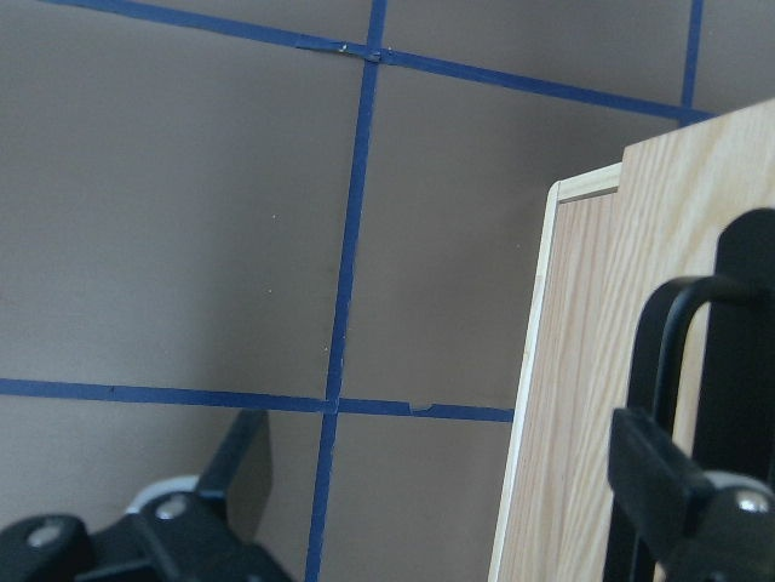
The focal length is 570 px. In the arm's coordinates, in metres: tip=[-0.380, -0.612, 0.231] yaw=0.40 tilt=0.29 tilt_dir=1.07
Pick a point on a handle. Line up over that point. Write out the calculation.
Handle: pixel (677, 329)
Spot straight below the gripper: (346, 339)
Gap right in the picture ≈ 0.066 m
Gap up in the picture ≈ 0.026 m
Picture right, in the arm's axes = (cos(yaw), sin(yaw)) = (cos(0.40), sin(0.40)) = (0.921, 0.389)
Picture up, in the arm's axes = (-sin(yaw), cos(yaw)) = (-0.389, 0.921)
Move = gap right · picture right + gap up · picture up = 0.066 · (0.921, 0.389) + 0.026 · (-0.389, 0.921) = (0.051, 0.050) m
New position = tip + move = (-0.380, -0.612) + (0.051, 0.050) = (-0.329, -0.562) m
Length of the move = √(0.051² + 0.050²) = 0.071 m
Lined up already (within 0.02 m)? 0.071 ≥ 0.02, so no
